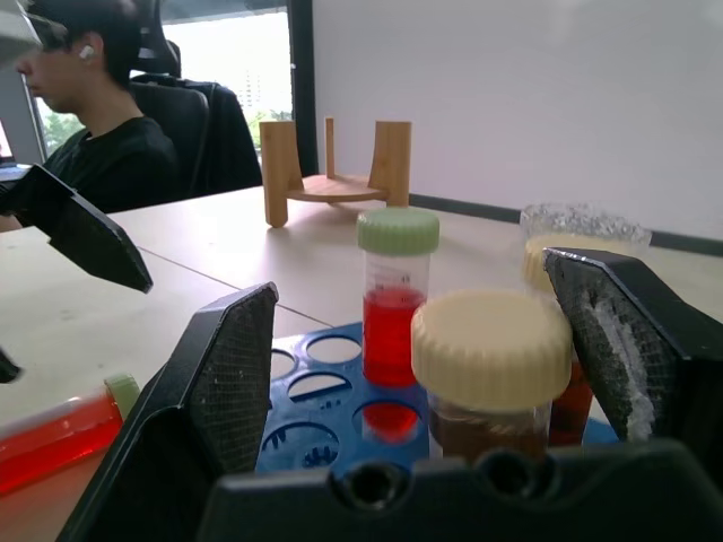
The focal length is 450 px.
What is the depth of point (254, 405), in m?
0.082
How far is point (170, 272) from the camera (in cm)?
42.2
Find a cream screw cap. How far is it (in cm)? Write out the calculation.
Position in the image: (490, 350)
Opposite edges: (412, 351), (569, 351)
Size in pixels = 569 - 412 = 157 px
Actual size ~ 3.0 cm
Depth = focal length * actual size / size in pixels = 450 * 3.0 / 157 = 8.6 cm
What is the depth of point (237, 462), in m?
0.071
